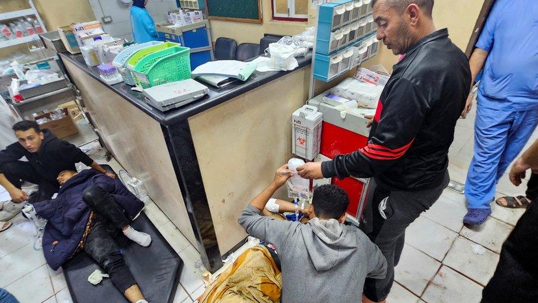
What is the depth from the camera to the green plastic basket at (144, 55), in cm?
145.5
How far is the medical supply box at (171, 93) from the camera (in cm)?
123.5
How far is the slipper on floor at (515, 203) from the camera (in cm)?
202.3
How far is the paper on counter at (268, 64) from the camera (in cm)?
161.0
